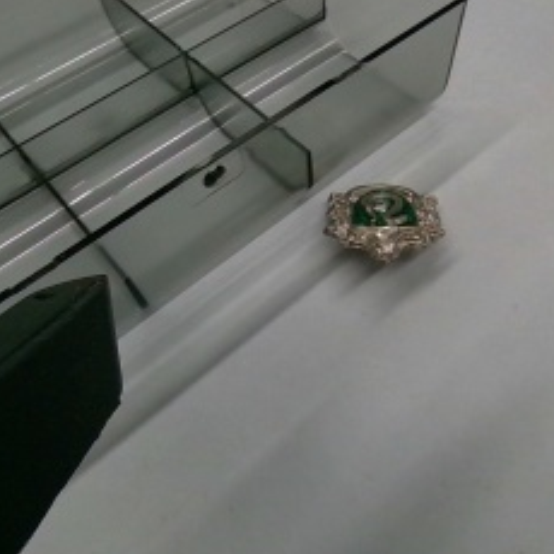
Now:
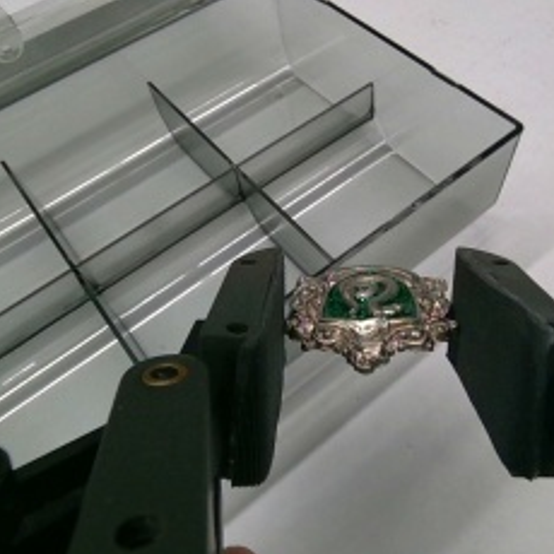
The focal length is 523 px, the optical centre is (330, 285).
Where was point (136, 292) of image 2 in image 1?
[85, 183]
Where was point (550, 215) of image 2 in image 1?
[499, 107]
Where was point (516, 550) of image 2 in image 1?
[468, 399]
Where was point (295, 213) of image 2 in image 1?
[247, 108]
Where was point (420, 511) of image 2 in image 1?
[374, 369]
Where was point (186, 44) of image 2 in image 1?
out of view
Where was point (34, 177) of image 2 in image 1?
out of view
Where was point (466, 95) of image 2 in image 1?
out of view
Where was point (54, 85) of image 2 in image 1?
out of view
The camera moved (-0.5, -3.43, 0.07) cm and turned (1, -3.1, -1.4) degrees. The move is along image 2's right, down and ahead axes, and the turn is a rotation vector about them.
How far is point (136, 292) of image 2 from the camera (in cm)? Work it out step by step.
Match in image 1: (85, 183)
Lens distortion: small
Without the rotation = (85, 183) rotated by (-1, 3.1, 1.4) degrees = (122, 189)
Parallax in y = 189 - 292 = -103 px
Pixels from centre = 189 - 285 = -96 px
Depth = (focal length × move down - pixels from centre × move ahead) / parallax = (523 × (-3.43) - (-96) × 0.07) / (-103) = (-1793.89 - (-6.72)) / (-103) = -1787.17 / (-103) = 17.4 cm
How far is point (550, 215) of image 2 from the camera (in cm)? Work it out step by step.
Match in image 1: (499, 107)
Lens distortion: small
Without the rotation = (499, 107) rotated by (-1, 3.1, 1.4) degrees = (534, 118)
Parallax in y = 118 - 215 = -97 px
Pixels from centre = 118 - 285 = -167 px
Depth = (focal length × move down - pixels from centre × move ahead) / parallax = (523 × (-3.43) - (-167) × 0.07) / (-97) = (-1793.89 - (-11.69)) / (-97) = -1782.2 / (-97) = 18.4 cm
